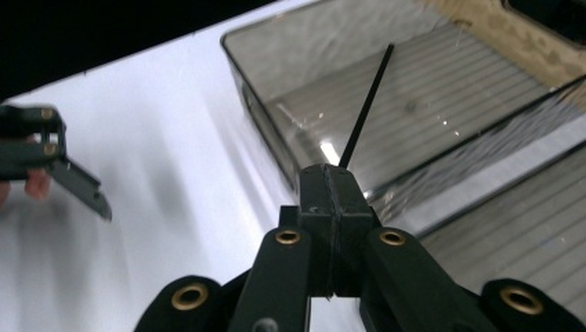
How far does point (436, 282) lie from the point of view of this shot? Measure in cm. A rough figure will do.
6 centimetres
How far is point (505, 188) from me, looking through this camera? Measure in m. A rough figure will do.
0.21 metres
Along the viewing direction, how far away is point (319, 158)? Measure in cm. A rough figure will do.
24 centimetres
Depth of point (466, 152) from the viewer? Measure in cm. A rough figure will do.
17 centimetres
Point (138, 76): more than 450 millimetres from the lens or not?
no
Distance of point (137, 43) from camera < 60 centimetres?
yes
